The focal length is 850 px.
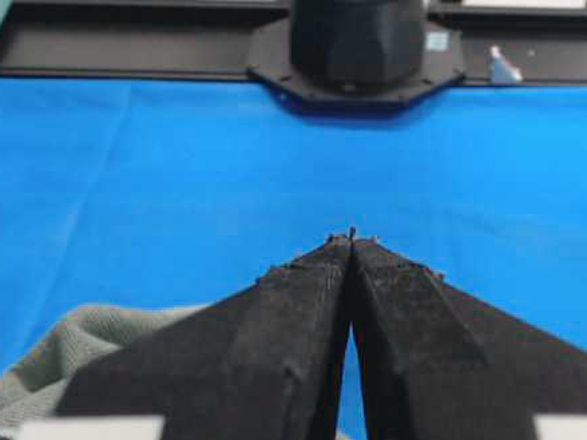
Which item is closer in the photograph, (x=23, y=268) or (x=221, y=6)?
(x=23, y=268)

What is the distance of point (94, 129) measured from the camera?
2.704ft

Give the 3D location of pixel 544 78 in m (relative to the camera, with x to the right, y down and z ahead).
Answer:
(0.264, -0.149, 0.884)

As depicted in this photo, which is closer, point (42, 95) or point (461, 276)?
point (461, 276)

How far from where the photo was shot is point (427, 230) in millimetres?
664

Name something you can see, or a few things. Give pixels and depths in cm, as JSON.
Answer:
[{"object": "towel", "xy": [51, 356], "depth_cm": 49.4}]

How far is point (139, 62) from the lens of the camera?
3.032 ft

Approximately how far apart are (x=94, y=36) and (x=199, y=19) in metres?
0.122

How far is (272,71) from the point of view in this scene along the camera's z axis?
2.839 feet

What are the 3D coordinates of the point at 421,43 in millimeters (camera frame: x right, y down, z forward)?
(130, -179, 859)

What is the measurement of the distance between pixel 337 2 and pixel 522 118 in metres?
0.213

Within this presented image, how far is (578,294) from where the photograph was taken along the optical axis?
0.588 metres

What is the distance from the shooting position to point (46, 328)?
57.1 centimetres

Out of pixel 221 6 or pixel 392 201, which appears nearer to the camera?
pixel 392 201

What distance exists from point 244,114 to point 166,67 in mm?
128

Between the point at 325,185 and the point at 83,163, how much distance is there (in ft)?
0.715

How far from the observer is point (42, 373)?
0.494 m

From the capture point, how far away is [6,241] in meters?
0.661
